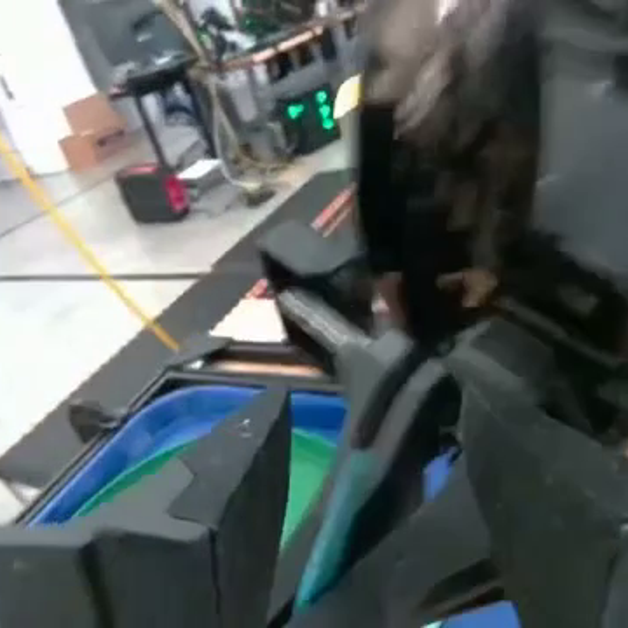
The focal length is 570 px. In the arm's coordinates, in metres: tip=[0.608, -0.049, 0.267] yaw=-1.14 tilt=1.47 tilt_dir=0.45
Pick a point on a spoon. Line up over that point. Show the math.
Spoon: pixel (349, 506)
Where the gripper would land: (415, 566)
Gap right in the picture ~ -0.012 m
Gap up in the picture ~ 0.007 m
Picture right, in the arm's axes = (cos(yaw), sin(yaw)) = (cos(-1.14), sin(-1.14)) = (0.418, -0.909)
Picture up, in the arm's axes = (-sin(yaw), cos(yaw)) = (0.909, 0.418)
Move = gap right * picture right + gap up * picture up = -0.012 * (0.418, -0.909) + 0.007 * (0.909, 0.418) = (0.001, 0.014) m
Target = tip + move = (0.608, -0.049) + (0.001, 0.014) = (0.609, -0.035) m
Distance to move = sqrt(0.001**2 + 0.014**2) = 0.014 m
Lined up to begin with (within 0.02 m)? 0.014 < 0.02, so yes
